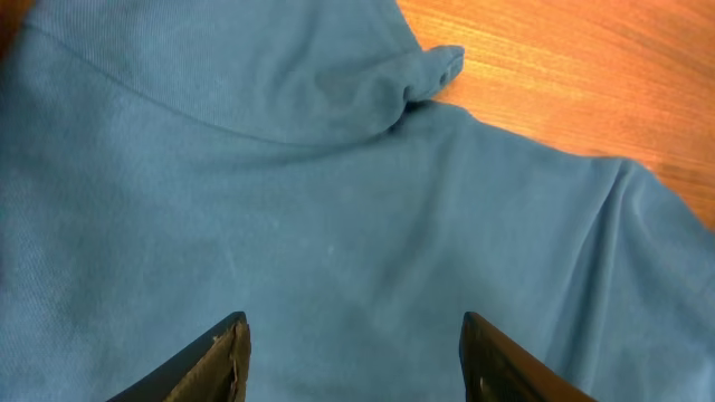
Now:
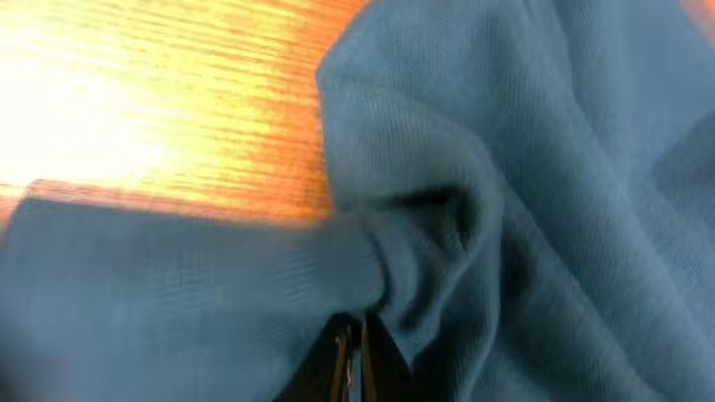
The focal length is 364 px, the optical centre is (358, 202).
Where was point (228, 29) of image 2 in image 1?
out of view
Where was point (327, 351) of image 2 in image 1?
on the gripper
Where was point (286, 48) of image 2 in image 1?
out of view
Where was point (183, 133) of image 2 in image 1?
out of view
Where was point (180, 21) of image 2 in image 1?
out of view
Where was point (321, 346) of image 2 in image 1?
on the gripper
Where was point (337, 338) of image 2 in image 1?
on the gripper
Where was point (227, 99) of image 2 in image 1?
out of view
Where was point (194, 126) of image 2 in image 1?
out of view
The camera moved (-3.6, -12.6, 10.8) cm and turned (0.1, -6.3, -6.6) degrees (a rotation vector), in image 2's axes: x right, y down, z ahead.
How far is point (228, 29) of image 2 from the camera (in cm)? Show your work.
Match in image 1: out of view, so can't triangulate
Estimated depth ≈ 10.2 cm
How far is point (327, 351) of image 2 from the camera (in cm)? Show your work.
Match in image 1: it moves with the camera, so can't triangulate
Estimated depth ≈ 7.1 cm
